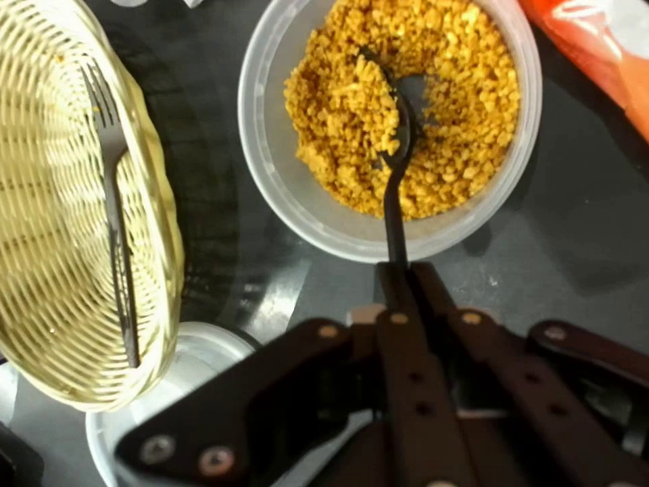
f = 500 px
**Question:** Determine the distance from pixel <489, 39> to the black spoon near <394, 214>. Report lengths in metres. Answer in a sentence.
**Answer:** Going straight from pixel <489, 39> to the black spoon near <394, 214> covers 0.076m.

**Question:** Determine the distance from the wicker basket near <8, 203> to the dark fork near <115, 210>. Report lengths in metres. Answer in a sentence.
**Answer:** Going straight from the wicker basket near <8, 203> to the dark fork near <115, 210> covers 0.085m.

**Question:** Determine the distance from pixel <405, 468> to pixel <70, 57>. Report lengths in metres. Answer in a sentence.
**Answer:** Going straight from pixel <405, 468> to pixel <70, 57> covers 0.304m.

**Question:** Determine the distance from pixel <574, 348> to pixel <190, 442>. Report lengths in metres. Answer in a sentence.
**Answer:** Going straight from pixel <574, 348> to pixel <190, 442> covers 0.086m.

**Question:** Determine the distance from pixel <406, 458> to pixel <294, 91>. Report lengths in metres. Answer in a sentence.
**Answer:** Going straight from pixel <406, 458> to pixel <294, 91> covers 0.174m.

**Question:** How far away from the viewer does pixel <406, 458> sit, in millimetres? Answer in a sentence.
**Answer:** Relative to the camera, pixel <406, 458> sits at a depth of 73mm.

